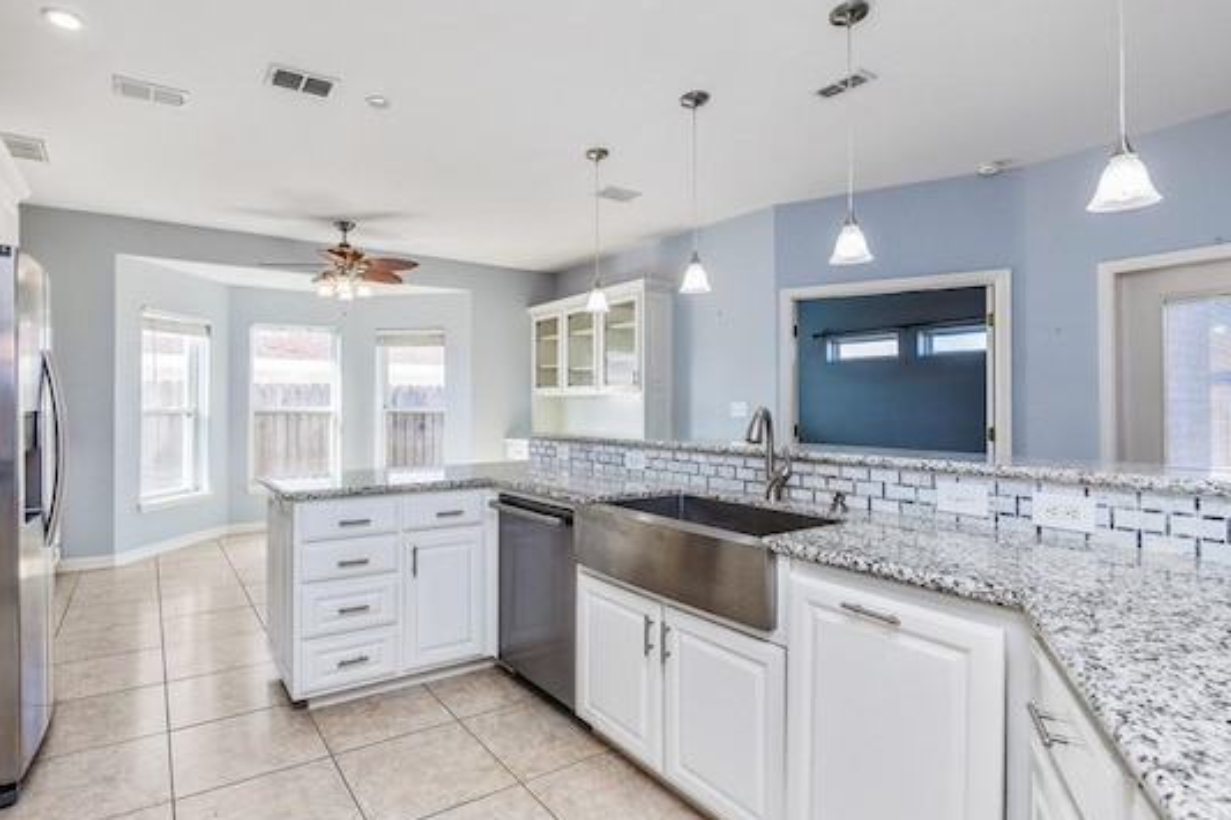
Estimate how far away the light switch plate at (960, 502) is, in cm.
183.3
